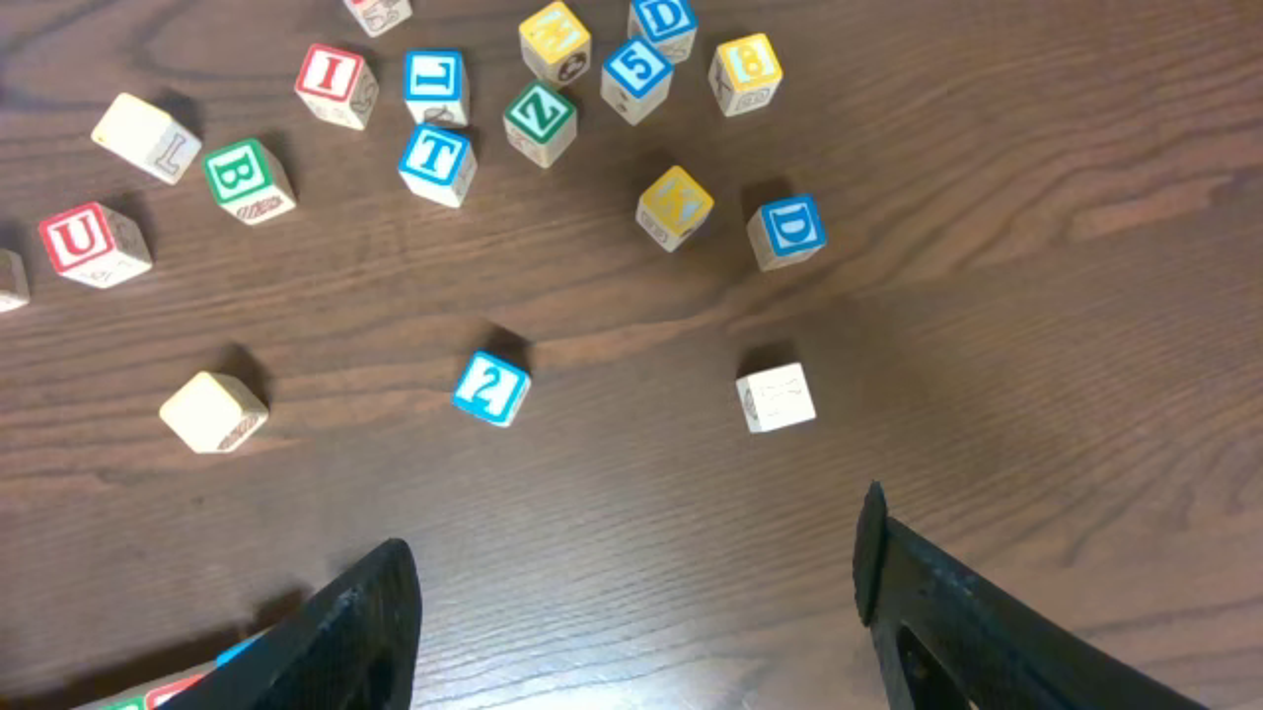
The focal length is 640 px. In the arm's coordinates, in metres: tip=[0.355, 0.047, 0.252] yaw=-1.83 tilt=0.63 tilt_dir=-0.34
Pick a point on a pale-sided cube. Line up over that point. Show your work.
Pale-sided cube: at (139, 131)
Going straight down, the gripper lands at: (597, 511)
Gap right in the picture ≈ -0.245 m
Gap up in the picture ≈ 0.193 m
Picture right, in the arm's axes = (cos(yaw), sin(yaw)) = (cos(-1.83), sin(-1.83)) = (-0.256, -0.967)
Picture up, in the arm's axes = (-sin(yaw), cos(yaw)) = (0.967, -0.256)
Move = gap right · picture right + gap up · picture up = -0.245 · (-0.256, -0.967) + 0.193 · (0.967, -0.256) = (0.249, 0.188) m
Target = tip + move = (0.355, 0.047) + (0.249, 0.188) = (0.604, 0.235) m
Length of the move = √(0.249² + 0.188²) = 0.312 m
Lined up before the move (within 0.02 m)? 0.312 ≥ 0.02, so no
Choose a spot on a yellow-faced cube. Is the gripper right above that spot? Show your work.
Yellow-faced cube: at (673, 210)
Going straight down, the gripper lands at: (597, 511)
Gap right in the picture ≈ 0.037 m
Gap up in the picture ≈ 0.160 m
Picture right, in the arm's axes = (cos(yaw), sin(yaw)) = (cos(-1.83), sin(-1.83)) = (-0.256, -0.967)
Picture up, in the arm's axes = (-sin(yaw), cos(yaw)) = (0.967, -0.256)
Move = gap right · picture right + gap up · picture up = 0.037 · (-0.256, -0.967) + 0.160 · (0.967, -0.256) = (0.145, -0.077) m
Target = tip + move = (0.355, 0.047) + (0.145, -0.077) = (0.500, -0.030) m
Length of the move = √(0.145² + (-0.077)²) = 0.164 m
Lined up (within 0.02 m)? 0.164 ≥ 0.02, so no
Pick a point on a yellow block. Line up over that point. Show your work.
Yellow block: at (555, 32)
Going straight down, the gripper lands at: (597, 511)
Gap right in the picture ≈ -0.029 m
Gap up in the picture ≈ 0.261 m
Picture right, in the arm's axes = (cos(yaw), sin(yaw)) = (cos(-1.83), sin(-1.83)) = (-0.256, -0.967)
Picture up, in the arm's axes = (-sin(yaw), cos(yaw)) = (0.967, -0.256)
Move = gap right · picture right + gap up · picture up = -0.029 · (-0.256, -0.967) + 0.261 · (0.967, -0.256) = (0.260, -0.039) m
Target = tip + move = (0.355, 0.047) + (0.260, -0.039) = (0.615, 0.008) m
Length of the move = √(0.260² + (-0.039)²) = 0.263 m
Lined up before the move (within 0.02 m)? 0.263 ≥ 0.02, so no
